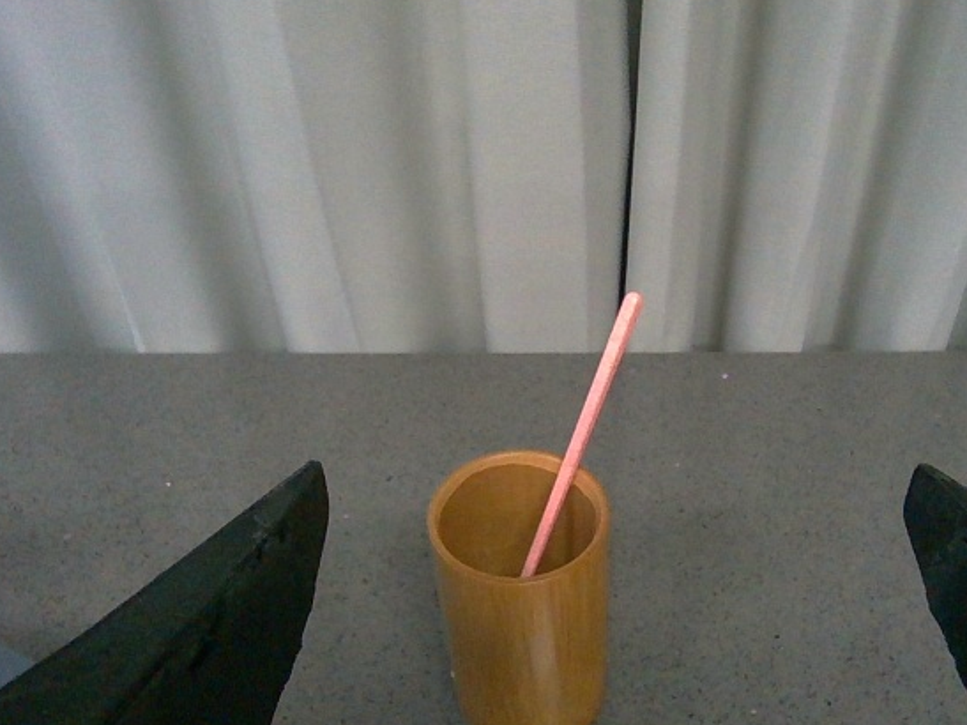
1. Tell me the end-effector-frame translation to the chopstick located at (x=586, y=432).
Right 0.4 in / down 5.3 in / forward 7.0 in.
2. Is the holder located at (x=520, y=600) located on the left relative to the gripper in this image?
Yep.
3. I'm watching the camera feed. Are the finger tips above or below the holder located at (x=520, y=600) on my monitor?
Above.
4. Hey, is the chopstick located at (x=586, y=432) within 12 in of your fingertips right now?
Yep.
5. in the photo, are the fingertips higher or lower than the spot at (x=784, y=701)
Higher.
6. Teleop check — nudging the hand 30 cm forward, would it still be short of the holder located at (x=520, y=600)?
Nope.
